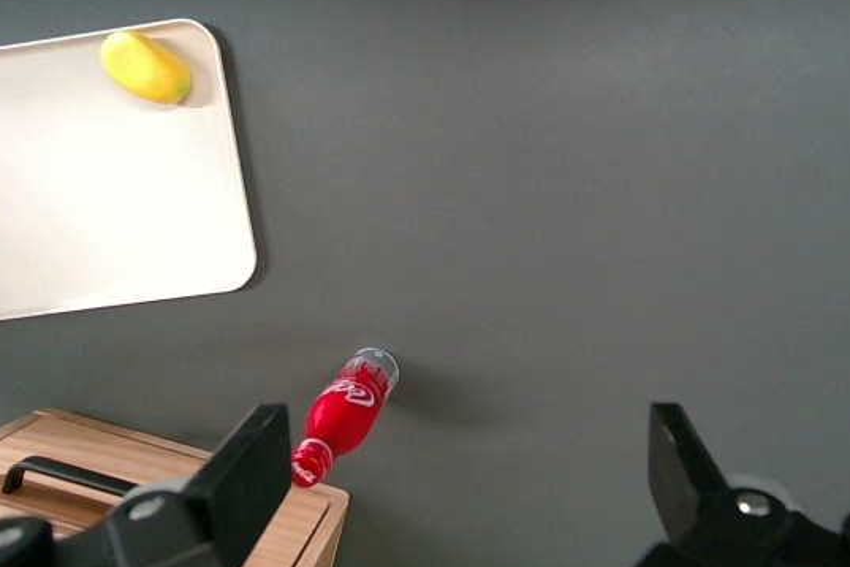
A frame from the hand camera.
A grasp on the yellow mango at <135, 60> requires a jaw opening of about 5.1 centimetres.
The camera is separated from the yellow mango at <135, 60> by 55.0 centimetres.
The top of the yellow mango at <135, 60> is 4.5 centimetres above the table.
